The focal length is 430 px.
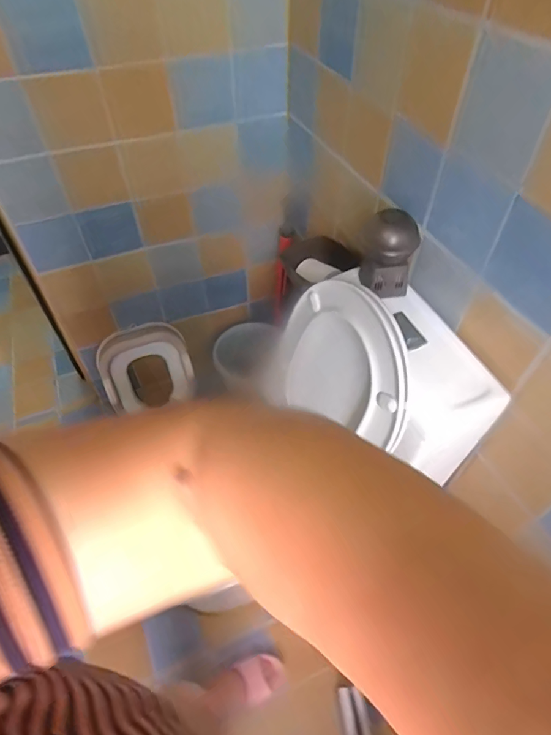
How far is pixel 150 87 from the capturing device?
1.076 m

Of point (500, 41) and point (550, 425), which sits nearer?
point (500, 41)

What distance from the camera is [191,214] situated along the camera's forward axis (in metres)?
1.219

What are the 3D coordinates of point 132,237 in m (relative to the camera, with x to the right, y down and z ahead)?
(-0.401, -0.364, 1.219)

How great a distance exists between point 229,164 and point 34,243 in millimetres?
550

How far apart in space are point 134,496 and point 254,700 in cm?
112.4

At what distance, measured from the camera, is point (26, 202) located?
3.410 ft

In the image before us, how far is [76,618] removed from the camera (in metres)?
0.169

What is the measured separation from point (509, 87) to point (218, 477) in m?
0.613

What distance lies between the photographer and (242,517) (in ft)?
0.539

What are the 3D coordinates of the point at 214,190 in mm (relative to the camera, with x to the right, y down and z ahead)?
(-167, -486, 1191)

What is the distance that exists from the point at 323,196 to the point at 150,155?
43.3 centimetres

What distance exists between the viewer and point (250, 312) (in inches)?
58.42

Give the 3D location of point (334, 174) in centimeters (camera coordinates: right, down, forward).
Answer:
(14.2, -46.3, 104.3)

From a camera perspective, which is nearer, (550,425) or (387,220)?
(550,425)

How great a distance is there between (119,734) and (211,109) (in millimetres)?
1152

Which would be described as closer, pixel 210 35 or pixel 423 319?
pixel 423 319

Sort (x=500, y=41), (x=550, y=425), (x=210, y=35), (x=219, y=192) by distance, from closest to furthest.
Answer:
(x=500, y=41) → (x=550, y=425) → (x=210, y=35) → (x=219, y=192)

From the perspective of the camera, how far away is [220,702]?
1.013 metres

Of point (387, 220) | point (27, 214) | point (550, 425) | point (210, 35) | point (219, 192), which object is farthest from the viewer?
point (219, 192)

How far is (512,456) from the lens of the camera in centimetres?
69.1

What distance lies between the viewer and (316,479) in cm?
16.0

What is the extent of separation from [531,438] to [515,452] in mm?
36
